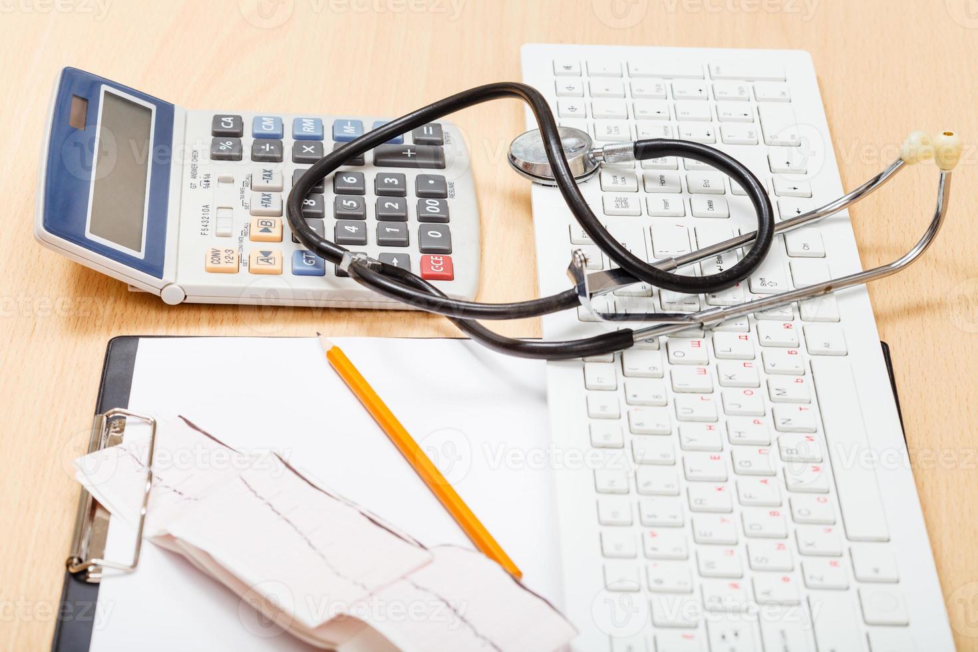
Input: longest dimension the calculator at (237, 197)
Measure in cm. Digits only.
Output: 20.1
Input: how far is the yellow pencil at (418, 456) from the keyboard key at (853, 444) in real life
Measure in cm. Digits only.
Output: 17.9
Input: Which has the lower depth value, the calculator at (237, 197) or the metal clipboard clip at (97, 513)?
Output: metal clipboard clip
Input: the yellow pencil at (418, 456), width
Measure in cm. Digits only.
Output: 0.7
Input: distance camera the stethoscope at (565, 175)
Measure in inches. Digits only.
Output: 20.2
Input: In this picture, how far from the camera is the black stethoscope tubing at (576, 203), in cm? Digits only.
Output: 50.8
